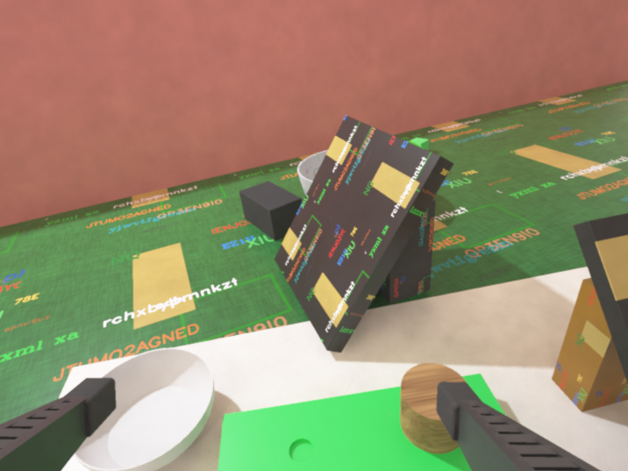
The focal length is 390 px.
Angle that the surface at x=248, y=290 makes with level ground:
0°
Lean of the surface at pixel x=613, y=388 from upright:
0°
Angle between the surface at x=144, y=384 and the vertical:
45°
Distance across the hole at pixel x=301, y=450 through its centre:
0.7 inches
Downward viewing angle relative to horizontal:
30°
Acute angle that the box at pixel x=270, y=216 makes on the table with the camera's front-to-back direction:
32°
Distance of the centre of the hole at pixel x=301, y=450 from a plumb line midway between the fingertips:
2.7 inches
